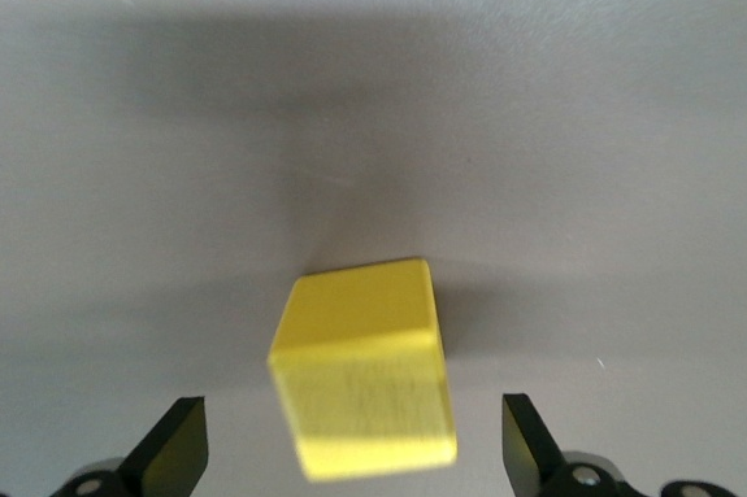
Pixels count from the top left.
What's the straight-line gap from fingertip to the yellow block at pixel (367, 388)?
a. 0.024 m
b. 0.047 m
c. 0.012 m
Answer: a. 0.024 m
